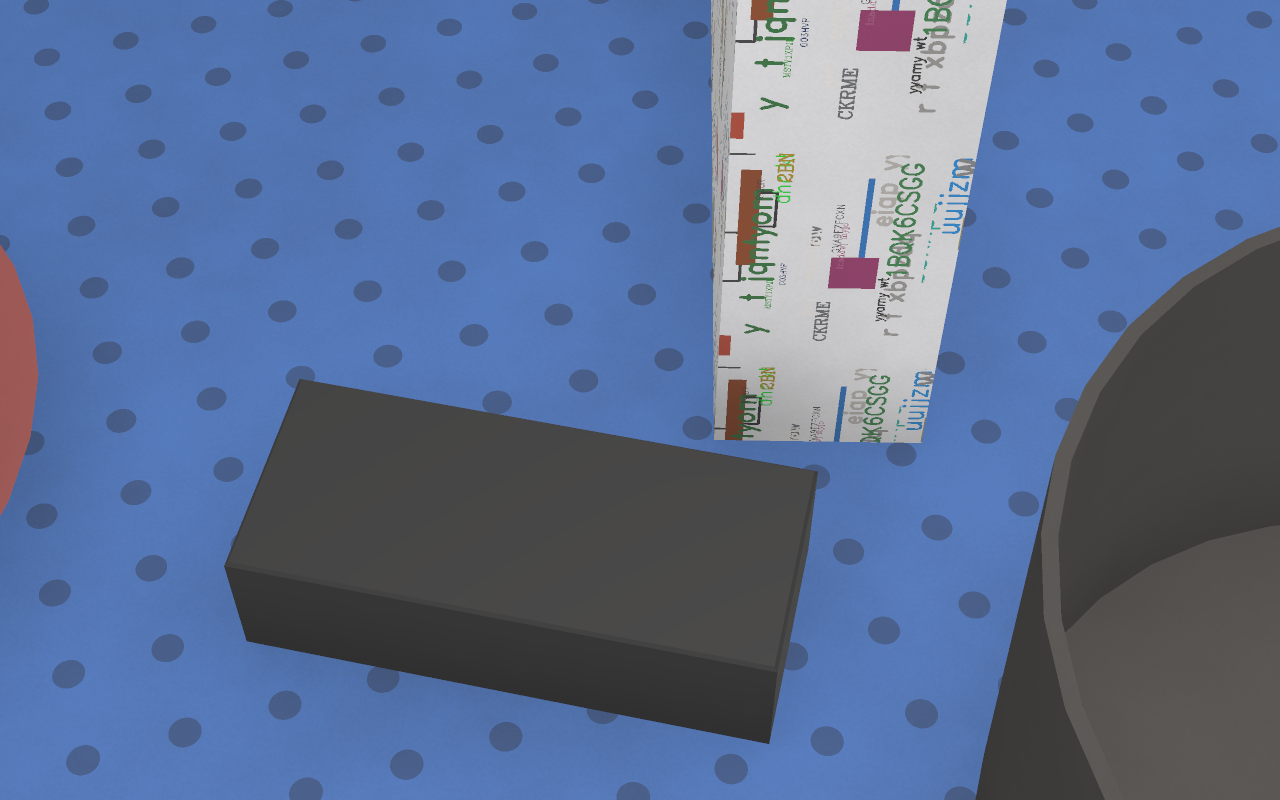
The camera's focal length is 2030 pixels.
Prompt: What depth does the camera see the box seen at (x=526, y=558) at? Report lengths in meters. Round it.
Response: 0.45 m

Prompt: Depth to point (x=1238, y=753), please. Report lengths in meters. Round it.
Response: 0.46 m

Prompt: depth from camera for point (x=587, y=755)
Report lengths in meters. Round it.
Response: 0.46 m

Prompt: Quick sanity check: point (x=666, y=734) more than 0.9 m out from the camera?
Response: no

Prompt: For this image, determine the depth of point (x=1187, y=324). Report lengths in meters. Round it.
Response: 0.40 m

